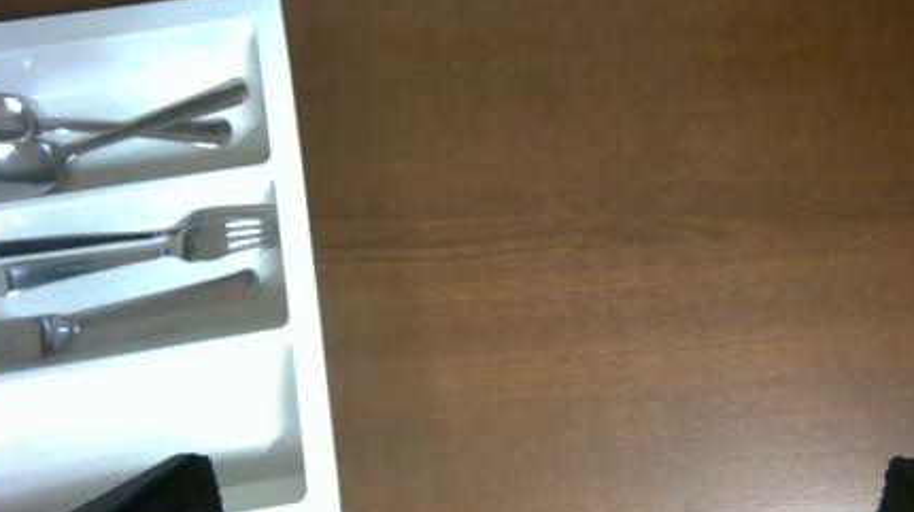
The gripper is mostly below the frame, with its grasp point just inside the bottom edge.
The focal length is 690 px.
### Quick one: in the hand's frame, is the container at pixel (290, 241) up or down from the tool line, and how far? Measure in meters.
Down by 0.104 meters

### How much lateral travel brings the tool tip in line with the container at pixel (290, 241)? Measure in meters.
Left by 0.155 meters

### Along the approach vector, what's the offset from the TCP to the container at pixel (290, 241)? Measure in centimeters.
30.6 centimeters

